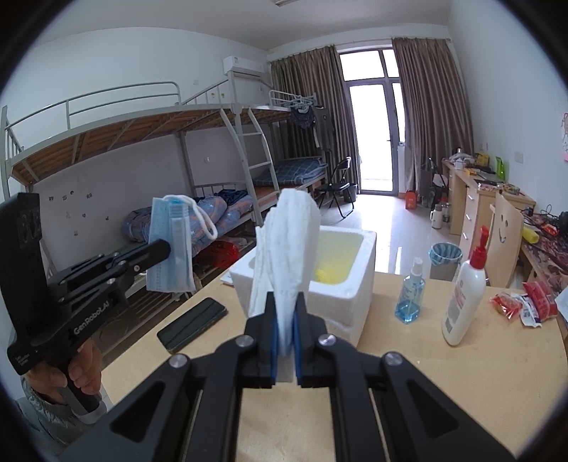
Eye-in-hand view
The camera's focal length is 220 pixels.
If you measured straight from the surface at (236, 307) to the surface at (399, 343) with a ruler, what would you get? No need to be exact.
The actual distance between the surface at (236, 307) and the surface at (399, 343) is close to 34 centimetres.
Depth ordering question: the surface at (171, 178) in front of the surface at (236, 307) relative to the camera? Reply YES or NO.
NO
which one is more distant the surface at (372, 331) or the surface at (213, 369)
Comparing the surface at (213, 369) and the surface at (372, 331), the more distant object is the surface at (372, 331).
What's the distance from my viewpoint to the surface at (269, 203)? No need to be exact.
Judging by eye, the surface at (269, 203) is 215 centimetres from the camera.
